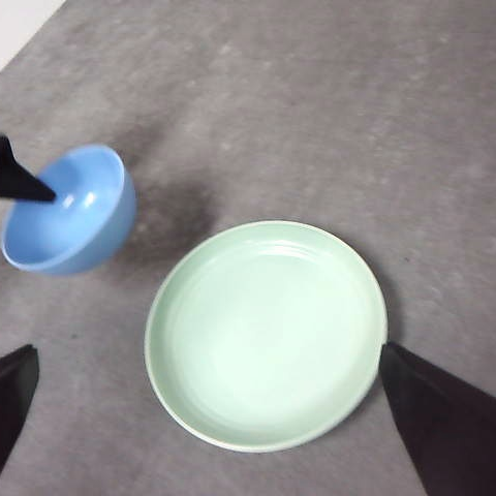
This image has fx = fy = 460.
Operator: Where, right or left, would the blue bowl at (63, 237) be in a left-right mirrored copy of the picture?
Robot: right
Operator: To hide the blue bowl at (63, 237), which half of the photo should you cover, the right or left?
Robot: left
